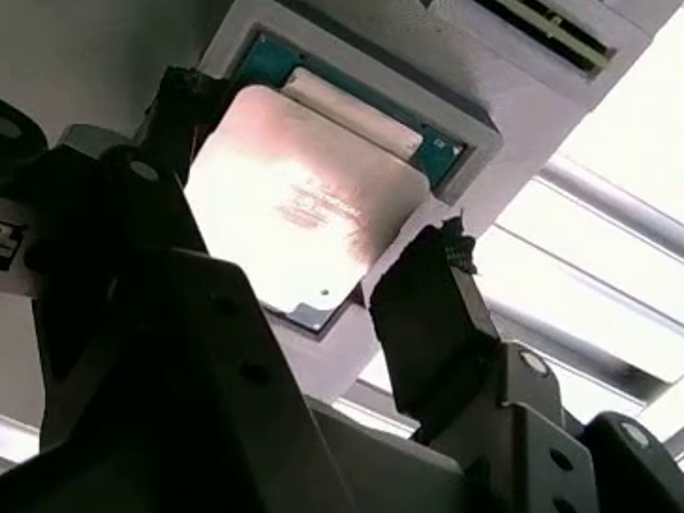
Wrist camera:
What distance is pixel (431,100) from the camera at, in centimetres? around 14.2 centimetres
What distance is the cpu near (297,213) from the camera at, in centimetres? around 14.9 centimetres
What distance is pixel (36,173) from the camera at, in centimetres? around 9.9 centimetres
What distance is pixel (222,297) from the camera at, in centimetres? around 8.7 centimetres
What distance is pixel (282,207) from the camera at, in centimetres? around 14.8 centimetres
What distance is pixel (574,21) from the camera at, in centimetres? around 12.4 centimetres
